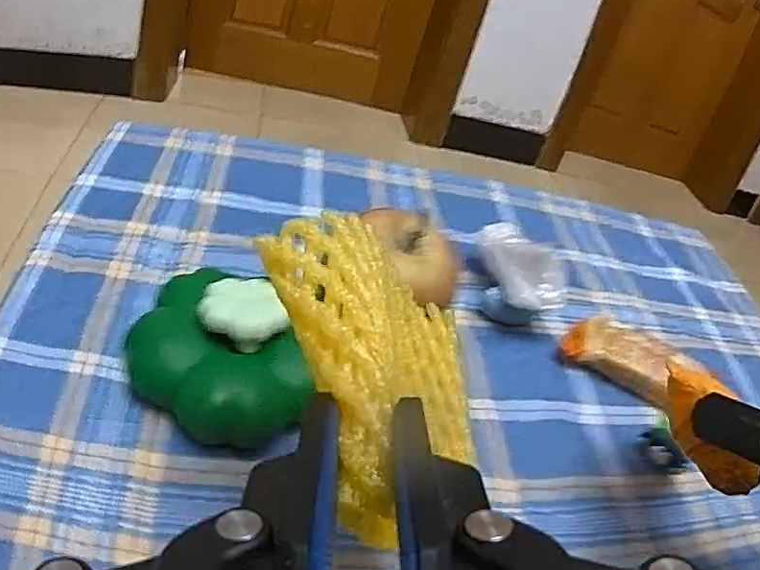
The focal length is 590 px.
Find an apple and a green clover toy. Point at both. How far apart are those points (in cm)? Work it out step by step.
Apple: at (424, 256), depth ≈ 27.8 cm
Green clover toy: at (226, 395), depth ≈ 21.9 cm
Difference across the image ≈ 9.7 cm
Depth difference = 27.8 − 21.9 = 5.9 cm
Distance = √(difference across the image² + depth difference²) = √(9.7² + 5.9²) = 11.4 cm
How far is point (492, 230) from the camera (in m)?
0.36
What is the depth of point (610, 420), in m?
0.29
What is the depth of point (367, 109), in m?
1.97
